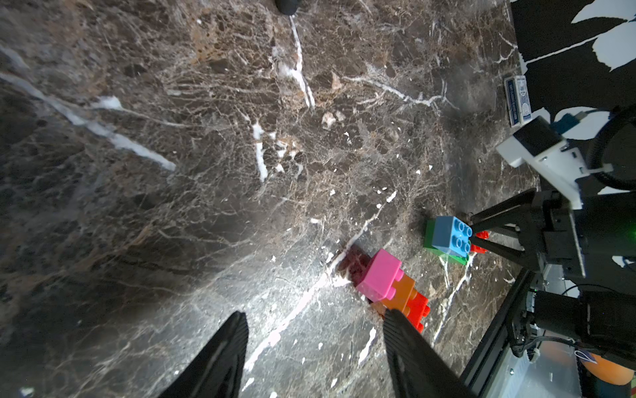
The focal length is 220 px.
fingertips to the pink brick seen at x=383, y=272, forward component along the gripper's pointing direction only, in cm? The pink brick seen at x=383, y=272 is 7 centimeters ahead.
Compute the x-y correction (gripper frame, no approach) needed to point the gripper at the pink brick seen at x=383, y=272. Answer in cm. You'd move 6 centimeters right and 5 centimeters down.
